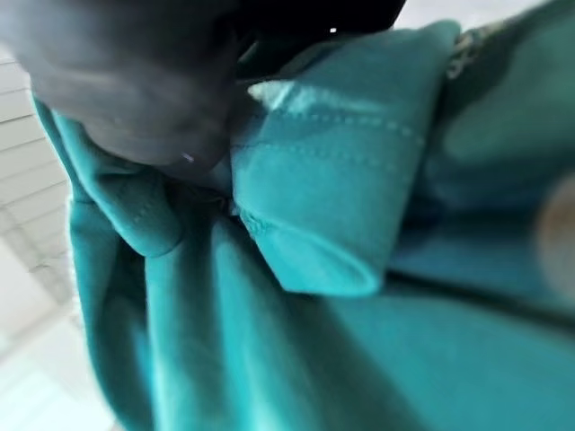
**What's the distance to point (211, 128) from the camera position?**
69 mm.

**Find the depth of point (144, 238).**
79 mm.

**How far does the camera sit from point (397, 145)?**
56 mm.

**Please tell me the depth of point (303, 116) as seen from the camera.**
62 mm.

**Tell me the distance from the viewpoint to point (334, 246).**
60 mm.

**Camera distance of point (384, 373)?**
71 mm.

